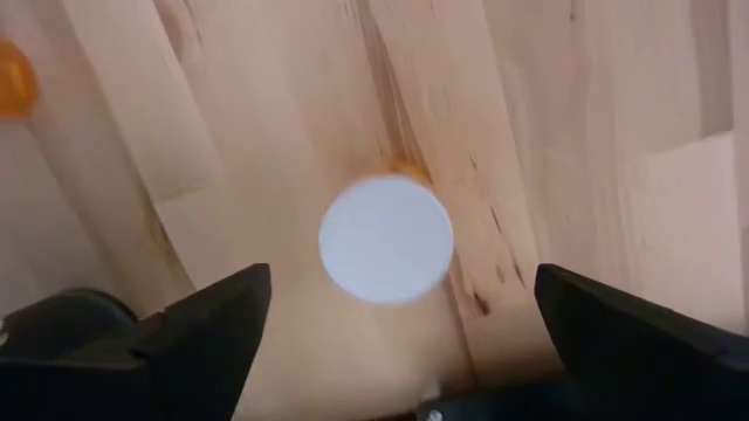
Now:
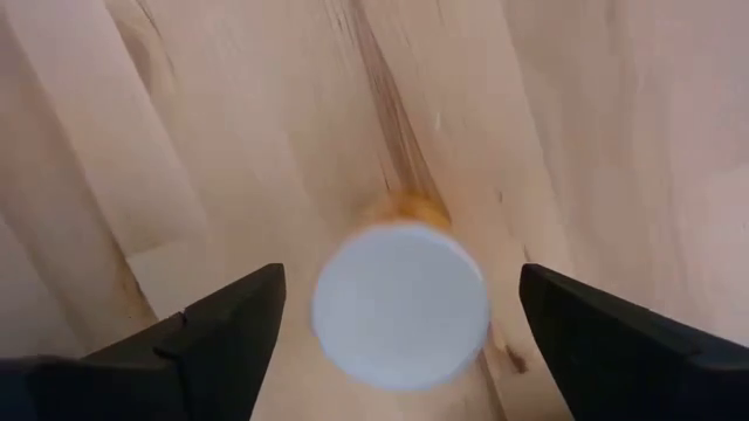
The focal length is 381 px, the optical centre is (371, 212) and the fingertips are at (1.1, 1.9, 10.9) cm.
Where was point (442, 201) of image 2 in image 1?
[426, 166]
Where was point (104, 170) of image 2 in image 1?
[137, 126]
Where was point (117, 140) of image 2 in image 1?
[150, 102]
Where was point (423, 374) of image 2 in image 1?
[401, 286]
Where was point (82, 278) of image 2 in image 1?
[115, 222]
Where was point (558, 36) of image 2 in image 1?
[530, 31]
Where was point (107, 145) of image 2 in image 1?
[140, 105]
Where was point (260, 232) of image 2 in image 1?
[271, 184]
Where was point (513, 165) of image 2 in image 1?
[486, 138]
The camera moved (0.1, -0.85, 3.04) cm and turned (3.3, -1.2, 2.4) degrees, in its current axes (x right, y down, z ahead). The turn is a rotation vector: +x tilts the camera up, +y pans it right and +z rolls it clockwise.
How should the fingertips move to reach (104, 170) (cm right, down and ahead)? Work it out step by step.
Match in image 1: (137, 126)
Lens distortion: small
Corrected for the turn = (137, 126) rotated by (-3.3, 1.2, -2.4) degrees = (147, 159)
Parallax in x = 147 - 104 = 43 px
Pixels from centre = 147 - 371 = -224 px
Depth = (focal length × move right - pixels from centre × move ahead) / parallax = (381 × 0.1 - (-224) × 3.04) / 43 = (38.1 - (-680.96)) / 43 = 719.06 / 43 = 16.7 cm
Right of the camera = (x - centre x) × depth / focal length = (104 - 371) × 16.7 / 381 = -11.7 cm
Down from the camera = (y - centre y) × depth / focal length = (170 - 212) × 16.7 / 381 = -1.8 cm
From the fingertips = (right, down, depth) - fingertips = (-11.7, -1.8, 16.7) - (1.1, 1.9, 10.9) = (-12.8, -3.7, 5.8) cm
Between the fingers? no
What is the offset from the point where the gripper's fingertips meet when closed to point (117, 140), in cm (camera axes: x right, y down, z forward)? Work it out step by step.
Match in image 1: (150, 102)
Lens distortion: small
Corrected for the turn = (150, 102) rotated by (-3.3, 1.2, -2.4) degrees = (160, 135)
Parallax in x = 160 - 117 = 43 px
Pixels from centre = 160 - 371 = -211 px
Depth = (focal length × move right - pixels from centre × move ahead) / parallax = (381 × 0.1 - (-211) × 3.04) / 43 = (38.1 - (-641.44)) / 43 = 679.54 / 43 = 15.8 cm
Right of the camera ≈ -10.7 cm
Down from the camera ≈ -3.0 cm
From the fingertips = (right, down, depth) - fingertips = (-10.7, -3.0, 15.8) - (1.1, 1.9, 10.9) = (-11.8, -4.9, 4.9) cm
Between the fingers? no
